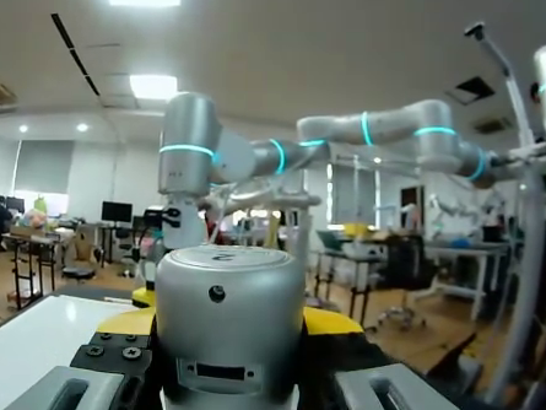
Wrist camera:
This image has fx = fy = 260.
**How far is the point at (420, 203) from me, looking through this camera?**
about 198.2 in

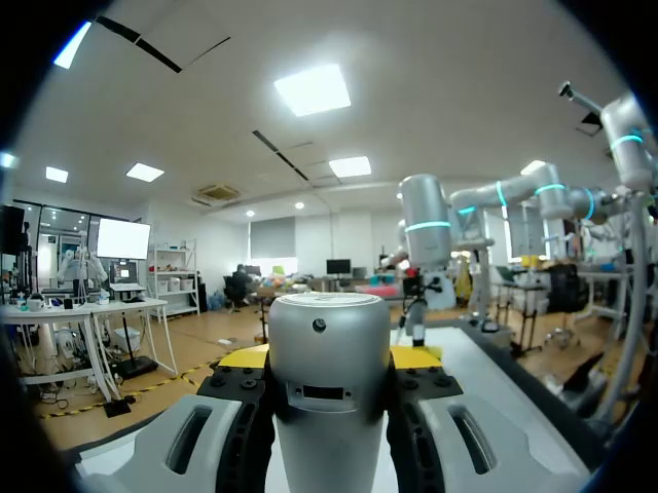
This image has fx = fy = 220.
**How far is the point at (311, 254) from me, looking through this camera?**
about 204.4 in

